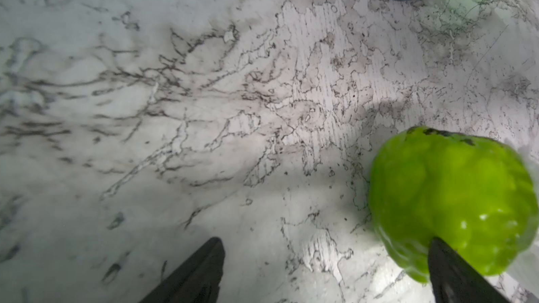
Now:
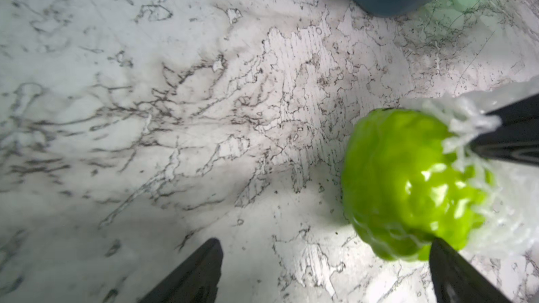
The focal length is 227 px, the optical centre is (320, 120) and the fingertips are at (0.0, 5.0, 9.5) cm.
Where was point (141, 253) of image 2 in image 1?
[146, 228]
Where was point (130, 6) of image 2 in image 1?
out of view
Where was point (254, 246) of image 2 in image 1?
[262, 227]
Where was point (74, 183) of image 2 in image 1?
[75, 150]
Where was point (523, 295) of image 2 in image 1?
[523, 290]
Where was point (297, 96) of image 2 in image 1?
[310, 75]
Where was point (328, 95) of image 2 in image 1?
[341, 77]
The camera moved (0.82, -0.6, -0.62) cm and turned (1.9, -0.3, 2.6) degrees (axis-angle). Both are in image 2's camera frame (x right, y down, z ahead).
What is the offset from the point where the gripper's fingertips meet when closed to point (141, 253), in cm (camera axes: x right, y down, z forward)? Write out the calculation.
Same point in image 1: (146, 228)
Lens distortion: small
Without the rotation = (146, 228) rotated by (-1.9, 0.3, -2.6) degrees = (150, 245)
Shift in x = 150 - 141 = 9 px, too small to triangulate
Depth by eye ~ 9.0 cm
Right of the camera ~ -7.2 cm
Down from the camera ~ 5.0 cm
Offset = (right, down, depth) - fingertips = (-7.2, 5.0, 9.0) - (0.0, 5.0, 9.5) = (-7.2, 0.0, -0.5) cm
Between the fingers? no
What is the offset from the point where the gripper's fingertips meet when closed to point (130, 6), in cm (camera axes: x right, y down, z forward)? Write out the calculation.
Same point in image 1: out of view, so can't triangulate
Depth by eye ~ 10.6 cm
Right of the camera ~ -8.9 cm
Down from the camera ~ -5.0 cm
Offset = (right, down, depth) - fingertips = (-8.9, -5.0, 10.6) - (0.0, 5.0, 9.5) = (-8.9, -10.0, 1.1) cm
Between the fingers? no
